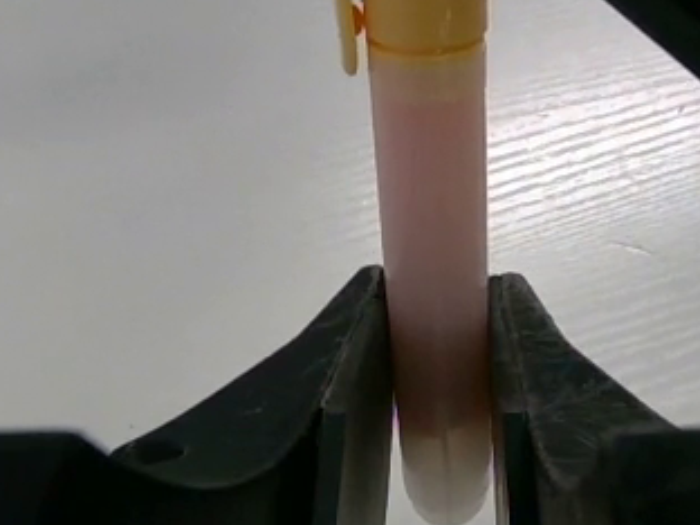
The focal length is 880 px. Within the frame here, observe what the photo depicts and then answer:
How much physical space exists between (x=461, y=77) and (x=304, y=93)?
21.4 centimetres

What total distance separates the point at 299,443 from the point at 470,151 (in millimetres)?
47

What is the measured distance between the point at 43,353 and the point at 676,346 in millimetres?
204

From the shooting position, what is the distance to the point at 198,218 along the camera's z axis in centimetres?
30.3

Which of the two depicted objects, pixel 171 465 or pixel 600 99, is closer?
pixel 171 465

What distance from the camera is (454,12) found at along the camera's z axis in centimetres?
9.7

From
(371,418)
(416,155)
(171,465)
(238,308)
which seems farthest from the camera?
(238,308)

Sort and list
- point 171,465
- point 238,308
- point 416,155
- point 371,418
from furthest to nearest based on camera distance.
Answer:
point 238,308, point 416,155, point 371,418, point 171,465

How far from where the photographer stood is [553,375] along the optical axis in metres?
0.095

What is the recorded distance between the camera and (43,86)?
31.7 centimetres

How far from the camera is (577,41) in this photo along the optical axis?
31.2 centimetres

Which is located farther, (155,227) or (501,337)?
(155,227)

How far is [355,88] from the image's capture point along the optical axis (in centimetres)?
31.1

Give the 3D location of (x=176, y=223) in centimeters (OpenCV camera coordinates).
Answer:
(-5.7, -1.4, 30.3)

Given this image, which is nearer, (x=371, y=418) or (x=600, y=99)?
(x=371, y=418)

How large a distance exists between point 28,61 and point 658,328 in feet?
0.774

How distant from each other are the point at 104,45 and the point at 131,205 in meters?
0.060

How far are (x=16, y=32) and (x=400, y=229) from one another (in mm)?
254

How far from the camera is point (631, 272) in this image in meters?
0.290

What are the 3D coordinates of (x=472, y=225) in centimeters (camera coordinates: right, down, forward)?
(1.6, -0.5, 11.4)

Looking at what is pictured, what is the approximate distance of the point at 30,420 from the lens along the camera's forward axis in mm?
290

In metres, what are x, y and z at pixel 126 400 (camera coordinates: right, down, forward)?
(-0.068, 0.042, 0.290)

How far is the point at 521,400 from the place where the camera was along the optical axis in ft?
0.288
